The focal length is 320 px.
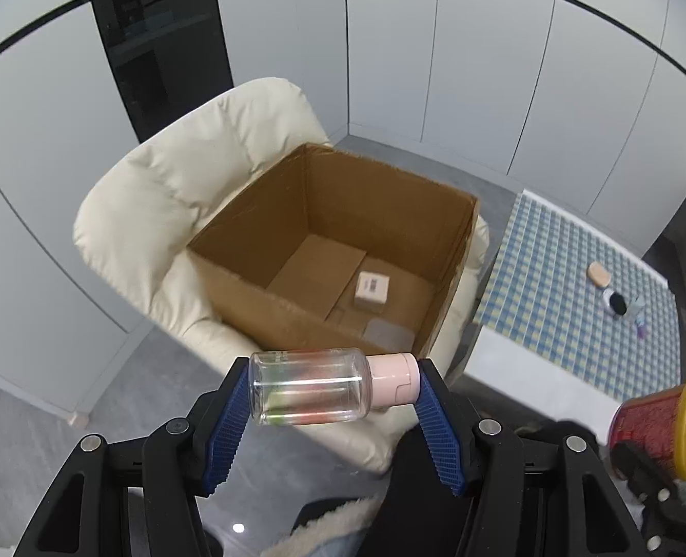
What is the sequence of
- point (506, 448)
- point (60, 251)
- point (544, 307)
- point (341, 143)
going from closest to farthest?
point (506, 448) → point (544, 307) → point (60, 251) → point (341, 143)

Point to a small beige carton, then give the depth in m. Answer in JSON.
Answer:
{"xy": [371, 289], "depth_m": 0.520}

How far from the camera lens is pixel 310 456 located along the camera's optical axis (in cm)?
76.2

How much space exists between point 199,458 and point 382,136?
1.764m

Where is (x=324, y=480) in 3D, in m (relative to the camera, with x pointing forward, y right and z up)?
(0.723, -0.046, -0.539)

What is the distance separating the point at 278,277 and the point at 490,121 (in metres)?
1.238

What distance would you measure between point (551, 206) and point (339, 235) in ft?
1.840

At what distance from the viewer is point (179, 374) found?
89.1 cm

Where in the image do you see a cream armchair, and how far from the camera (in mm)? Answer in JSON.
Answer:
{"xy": [170, 205], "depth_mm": 425}

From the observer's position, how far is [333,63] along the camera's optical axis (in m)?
1.267

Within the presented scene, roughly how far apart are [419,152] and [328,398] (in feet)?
5.482

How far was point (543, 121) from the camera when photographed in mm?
1054

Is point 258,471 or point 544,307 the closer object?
point 544,307

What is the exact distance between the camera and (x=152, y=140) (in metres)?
0.402

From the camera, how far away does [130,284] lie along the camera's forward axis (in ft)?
1.192

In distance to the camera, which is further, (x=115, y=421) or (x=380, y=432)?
(x=115, y=421)

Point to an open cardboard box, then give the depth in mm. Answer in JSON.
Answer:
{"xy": [333, 251], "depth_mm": 623}

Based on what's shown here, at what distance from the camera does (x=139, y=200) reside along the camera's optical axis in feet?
1.239

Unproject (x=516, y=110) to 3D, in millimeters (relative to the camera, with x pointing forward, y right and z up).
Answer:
(1096, 764, 738)

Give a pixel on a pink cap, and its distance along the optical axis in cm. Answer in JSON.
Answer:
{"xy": [394, 380], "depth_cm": 10.4}

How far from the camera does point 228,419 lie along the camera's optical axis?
3.14 inches
